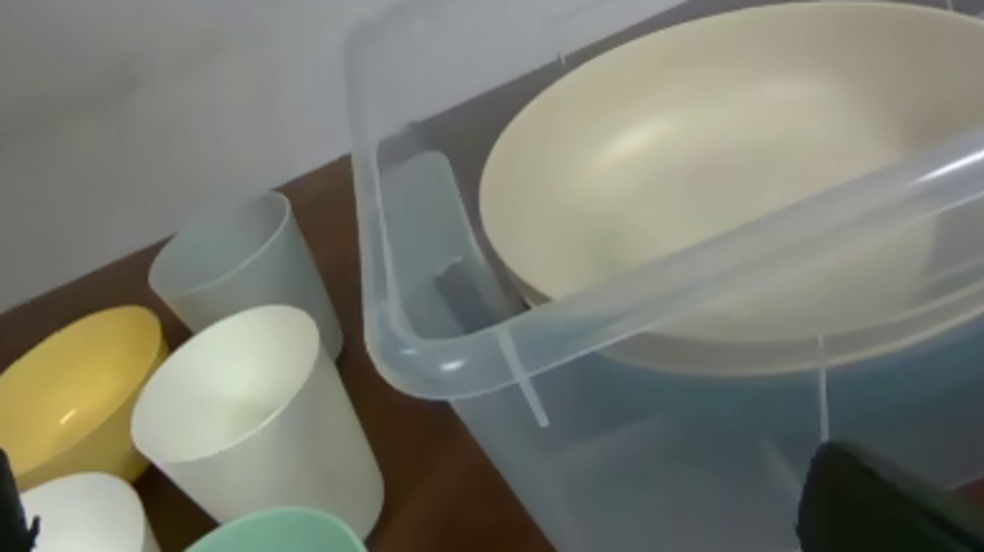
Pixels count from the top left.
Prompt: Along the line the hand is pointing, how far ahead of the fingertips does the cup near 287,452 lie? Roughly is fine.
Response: about 13 cm

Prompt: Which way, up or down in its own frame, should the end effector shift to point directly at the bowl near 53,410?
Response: down

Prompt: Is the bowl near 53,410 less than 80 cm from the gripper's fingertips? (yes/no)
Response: yes

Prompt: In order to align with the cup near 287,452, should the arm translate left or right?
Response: left

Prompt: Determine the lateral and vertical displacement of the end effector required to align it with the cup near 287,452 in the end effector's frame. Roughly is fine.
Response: left 4 cm and down 12 cm

